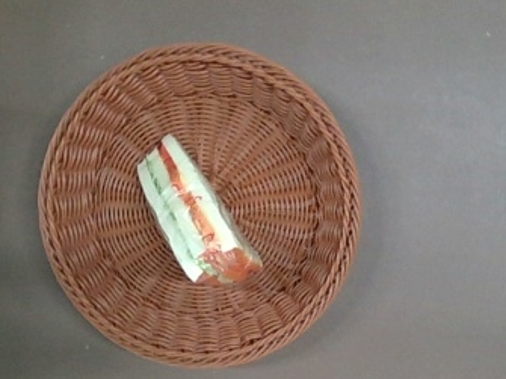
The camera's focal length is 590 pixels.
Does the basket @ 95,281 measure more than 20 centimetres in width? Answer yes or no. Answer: Yes.
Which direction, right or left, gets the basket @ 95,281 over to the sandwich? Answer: Right.
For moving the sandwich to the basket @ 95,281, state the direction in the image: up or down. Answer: Down.
